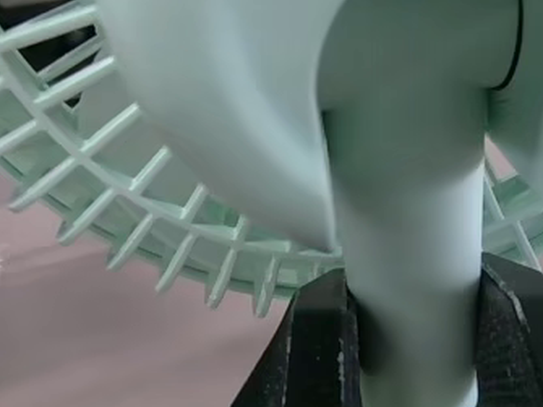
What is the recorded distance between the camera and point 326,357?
6.6cm

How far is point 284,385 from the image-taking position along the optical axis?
64 millimetres

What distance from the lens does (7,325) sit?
0.299 meters

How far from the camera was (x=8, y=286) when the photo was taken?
32.7 centimetres

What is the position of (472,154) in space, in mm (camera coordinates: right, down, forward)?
(22, -5, 67)

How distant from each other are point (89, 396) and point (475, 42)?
227 mm

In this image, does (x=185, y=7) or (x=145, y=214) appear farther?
(x=145, y=214)

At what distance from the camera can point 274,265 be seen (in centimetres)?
9.9

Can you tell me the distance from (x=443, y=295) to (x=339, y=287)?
1.3cm

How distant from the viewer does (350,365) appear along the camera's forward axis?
0.065m

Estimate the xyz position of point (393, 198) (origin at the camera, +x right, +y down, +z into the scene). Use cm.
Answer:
(1.3, 0.0, 6.8)

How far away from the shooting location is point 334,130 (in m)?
0.064

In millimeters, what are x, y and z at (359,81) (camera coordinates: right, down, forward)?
(8, -12, 60)

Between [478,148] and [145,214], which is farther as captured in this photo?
[145,214]

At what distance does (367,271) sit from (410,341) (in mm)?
13

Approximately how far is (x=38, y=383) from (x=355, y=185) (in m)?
0.230

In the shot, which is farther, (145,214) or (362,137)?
(145,214)

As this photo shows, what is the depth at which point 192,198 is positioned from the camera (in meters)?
0.095

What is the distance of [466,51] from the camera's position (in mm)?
59

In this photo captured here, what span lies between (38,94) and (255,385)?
0.160 ft
